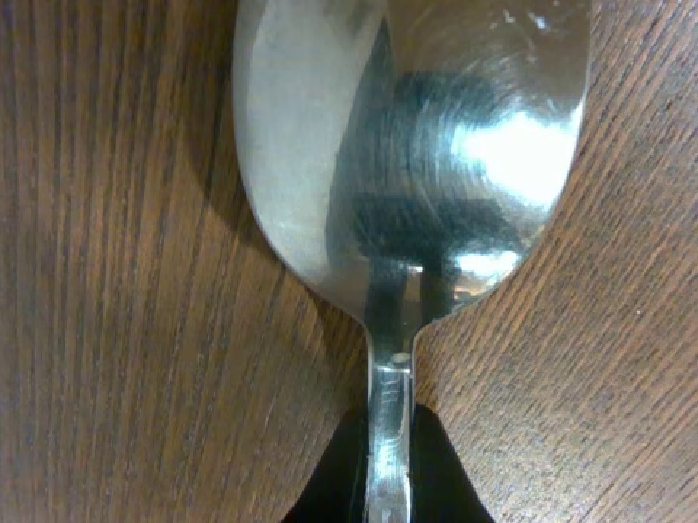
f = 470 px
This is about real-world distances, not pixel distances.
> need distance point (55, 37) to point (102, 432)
81 mm.
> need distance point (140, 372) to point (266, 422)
27 mm.
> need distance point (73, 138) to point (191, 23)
28 mm.
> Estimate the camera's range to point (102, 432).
109 mm.
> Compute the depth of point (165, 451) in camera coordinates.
109 mm.
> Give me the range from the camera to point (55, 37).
70 mm.
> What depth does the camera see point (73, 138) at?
78 mm.
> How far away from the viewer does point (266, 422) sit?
100 mm.
